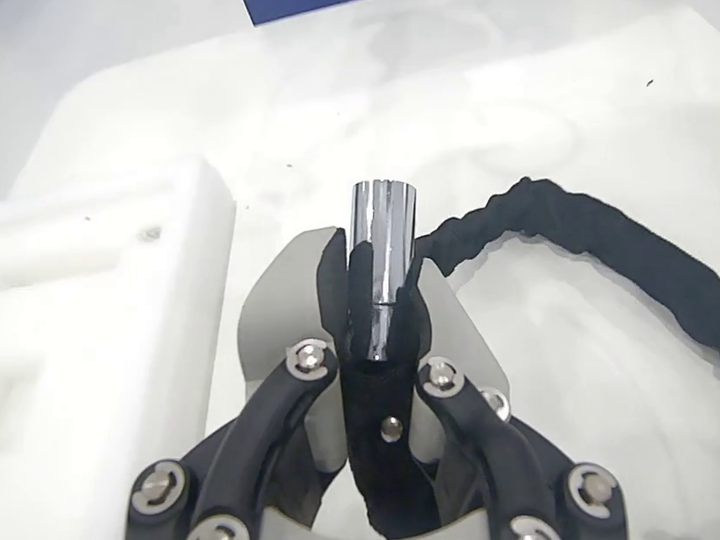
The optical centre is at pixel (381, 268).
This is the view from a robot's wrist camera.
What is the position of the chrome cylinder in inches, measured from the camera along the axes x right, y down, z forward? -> (0.0, -0.6, 4.5)
